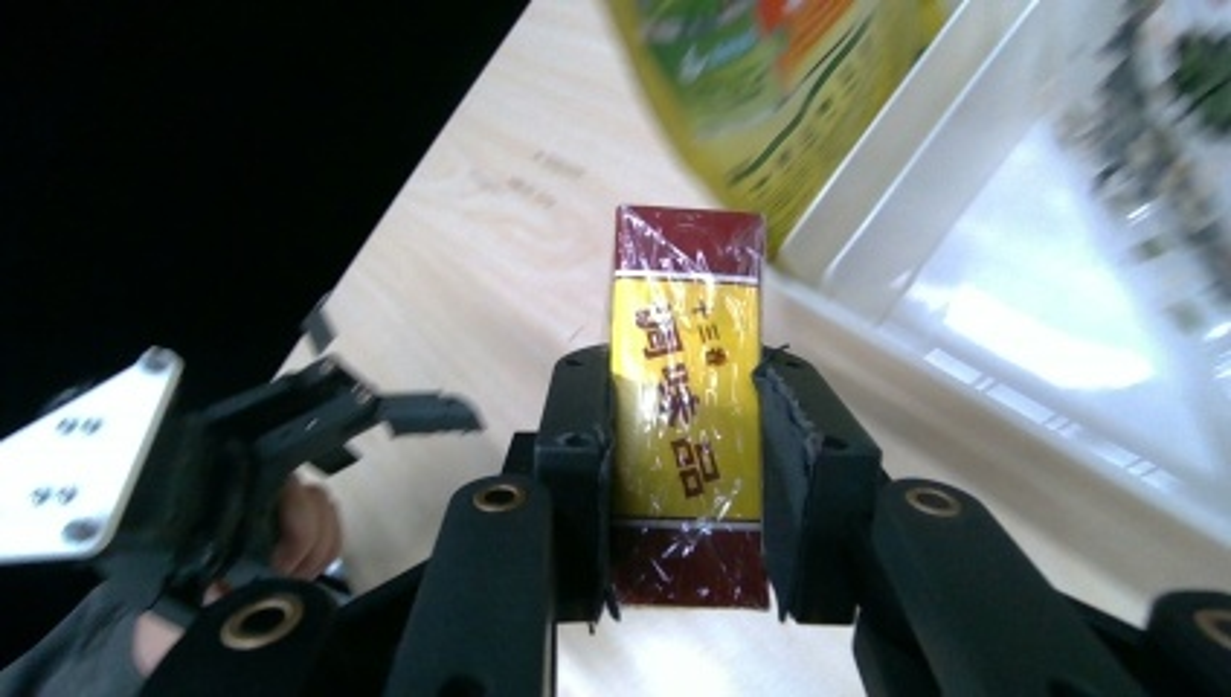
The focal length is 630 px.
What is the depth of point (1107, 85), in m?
0.202
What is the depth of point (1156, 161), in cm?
18.7
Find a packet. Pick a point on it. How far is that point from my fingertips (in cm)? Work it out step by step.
Where the fingertips would meet: pixel (665, 385), depth ≈ 11.2 cm
Packet: pixel (689, 254), depth ≈ 11.4 cm
Forward = object depth − fingertip depth = 11.4 − 11.2 = 0.2 cm
Right of the fingertips ≈ 0.5 cm
Down from the fingertips ≈ -2.4 cm
Distance = √(forward² + right² + down²) = √(0.2² + 0.5² + (-2.4)²) = 2.5 cm
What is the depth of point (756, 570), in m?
0.094
